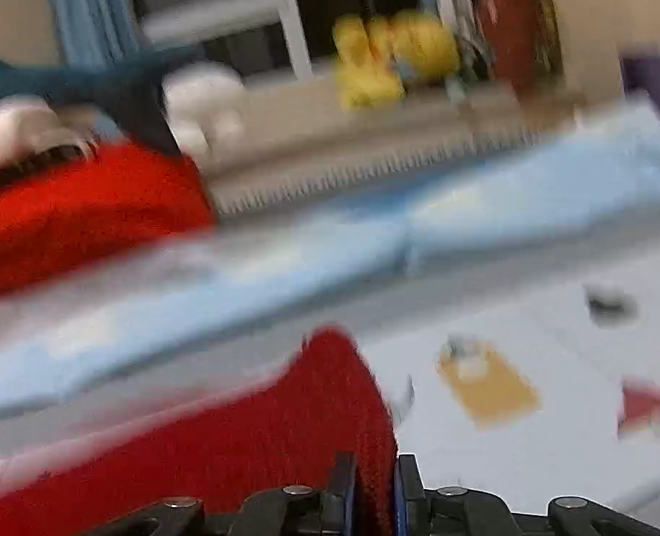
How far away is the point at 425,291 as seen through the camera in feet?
2.052

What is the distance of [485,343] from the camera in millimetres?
491

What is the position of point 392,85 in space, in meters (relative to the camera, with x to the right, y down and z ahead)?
(0.152, -0.472, 1.330)

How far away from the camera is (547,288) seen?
56.1cm

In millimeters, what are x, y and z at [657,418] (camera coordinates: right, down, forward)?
(237, 103, 330)

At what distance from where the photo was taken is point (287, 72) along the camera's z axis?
6.914 ft

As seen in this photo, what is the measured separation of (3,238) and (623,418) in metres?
0.839

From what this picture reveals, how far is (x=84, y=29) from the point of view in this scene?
164.1 centimetres

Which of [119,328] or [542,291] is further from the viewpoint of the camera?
[119,328]

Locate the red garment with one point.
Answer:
[130, 490]

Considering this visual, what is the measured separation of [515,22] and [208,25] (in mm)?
1255

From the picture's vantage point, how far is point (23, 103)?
2.777ft

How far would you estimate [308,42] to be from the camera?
2.077 meters

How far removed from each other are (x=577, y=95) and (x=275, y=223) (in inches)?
38.14

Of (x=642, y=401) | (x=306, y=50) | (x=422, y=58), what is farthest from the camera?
(x=306, y=50)

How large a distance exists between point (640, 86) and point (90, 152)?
3.903ft

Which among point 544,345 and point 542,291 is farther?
point 542,291

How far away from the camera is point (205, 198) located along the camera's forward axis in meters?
0.979
